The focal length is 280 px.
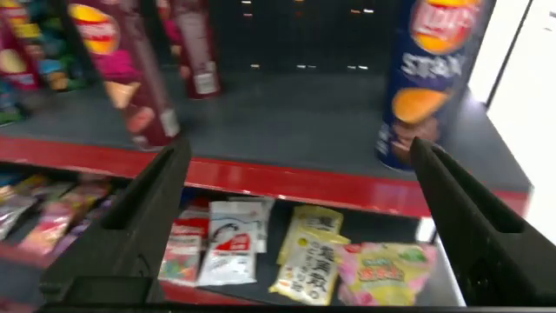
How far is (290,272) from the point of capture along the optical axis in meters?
0.67

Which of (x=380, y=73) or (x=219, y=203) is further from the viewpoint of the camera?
(x=219, y=203)

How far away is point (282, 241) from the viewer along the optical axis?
756mm

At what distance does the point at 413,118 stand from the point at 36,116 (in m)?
0.64

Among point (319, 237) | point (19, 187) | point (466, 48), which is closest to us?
point (466, 48)

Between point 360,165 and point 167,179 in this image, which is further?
point 360,165

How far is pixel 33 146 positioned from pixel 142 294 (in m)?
0.55

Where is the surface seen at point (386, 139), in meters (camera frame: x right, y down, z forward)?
(0.119, -0.018, 0.315)

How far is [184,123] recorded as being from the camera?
455 mm

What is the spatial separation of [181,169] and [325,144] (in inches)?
11.08

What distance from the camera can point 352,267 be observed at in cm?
54.5

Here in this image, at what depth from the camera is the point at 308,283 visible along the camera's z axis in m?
0.65

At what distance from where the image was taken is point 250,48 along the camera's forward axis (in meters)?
0.60

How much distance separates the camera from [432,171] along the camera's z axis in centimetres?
10.8

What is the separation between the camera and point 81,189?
0.93 m

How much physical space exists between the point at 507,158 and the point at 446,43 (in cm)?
17.8

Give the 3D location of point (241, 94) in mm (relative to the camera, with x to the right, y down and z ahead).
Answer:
(-66, -112, 527)

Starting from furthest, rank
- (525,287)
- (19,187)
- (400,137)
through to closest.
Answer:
(19,187) > (400,137) > (525,287)

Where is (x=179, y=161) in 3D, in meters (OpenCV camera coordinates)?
(-0.038, 0.002, 0.112)

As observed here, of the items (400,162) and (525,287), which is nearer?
(525,287)

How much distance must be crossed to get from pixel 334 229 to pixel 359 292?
19.7cm

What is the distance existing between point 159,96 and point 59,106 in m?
0.34

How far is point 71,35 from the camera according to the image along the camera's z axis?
61.6 cm
